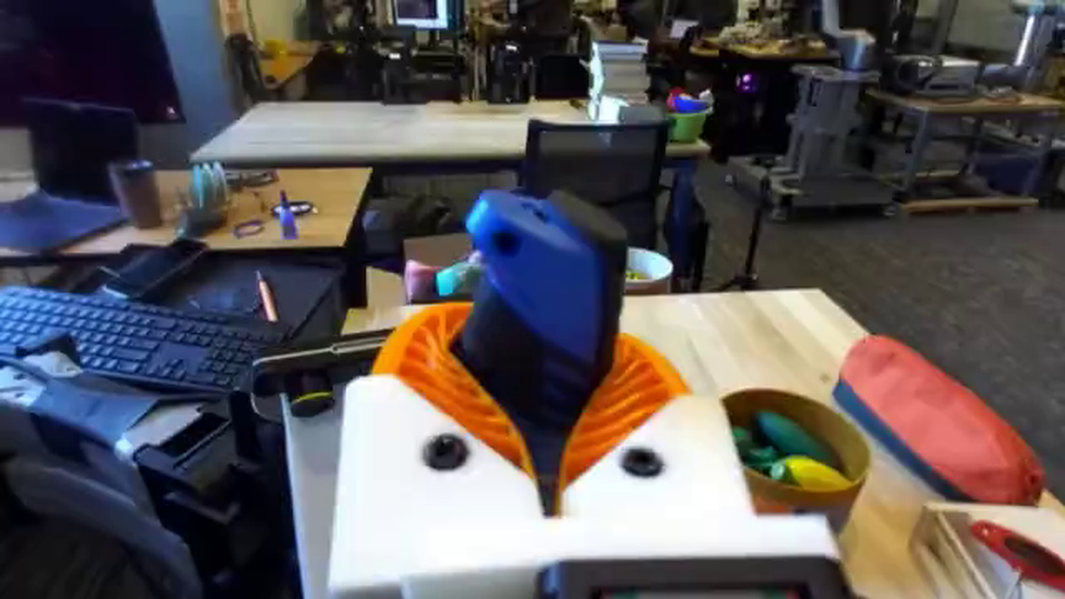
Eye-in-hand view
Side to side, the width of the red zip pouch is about 10.1 centimeters.
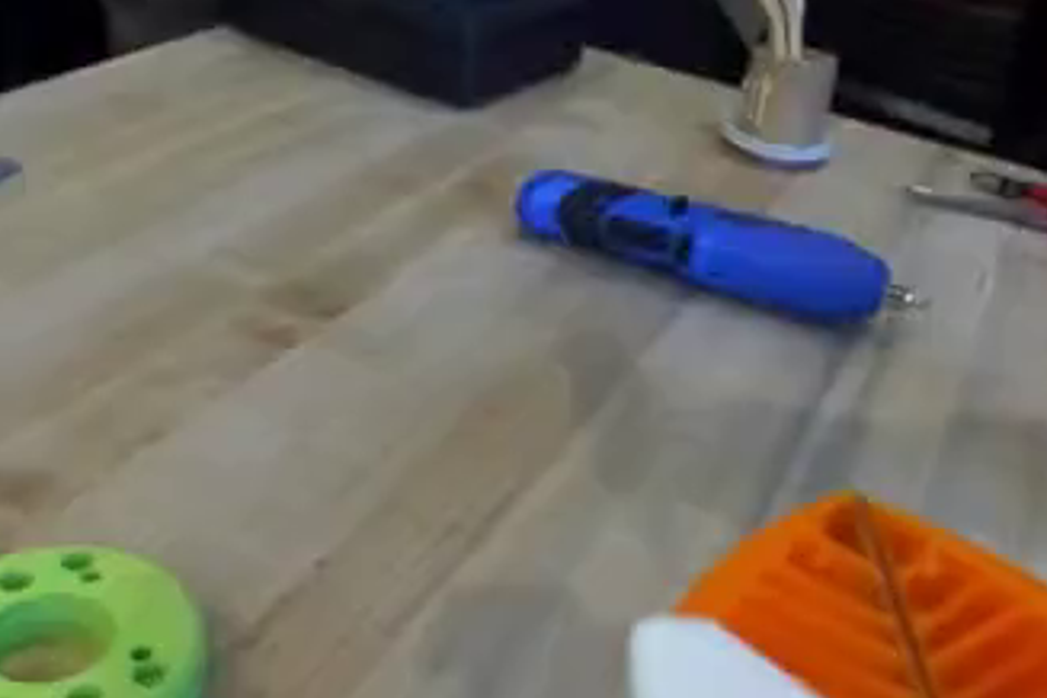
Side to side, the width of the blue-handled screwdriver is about 4.4 centimeters.
